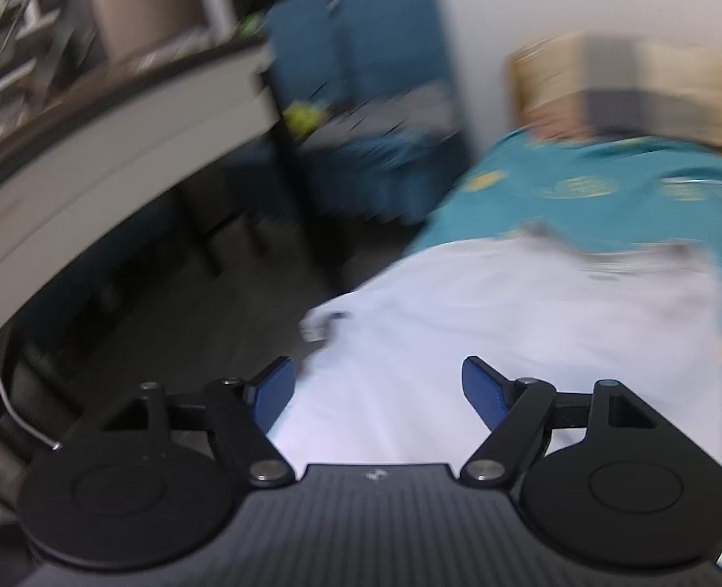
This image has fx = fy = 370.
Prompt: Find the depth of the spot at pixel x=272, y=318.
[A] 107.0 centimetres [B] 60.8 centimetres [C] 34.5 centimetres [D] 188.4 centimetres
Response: A

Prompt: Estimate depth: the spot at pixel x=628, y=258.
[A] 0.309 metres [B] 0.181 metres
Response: A

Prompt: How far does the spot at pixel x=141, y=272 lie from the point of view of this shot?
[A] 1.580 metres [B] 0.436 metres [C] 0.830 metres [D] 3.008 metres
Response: A

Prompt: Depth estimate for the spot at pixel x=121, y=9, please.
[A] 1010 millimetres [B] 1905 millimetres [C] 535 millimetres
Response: A

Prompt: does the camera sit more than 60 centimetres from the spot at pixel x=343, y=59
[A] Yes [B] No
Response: A

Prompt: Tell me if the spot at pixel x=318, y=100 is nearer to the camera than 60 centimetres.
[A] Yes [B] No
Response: B

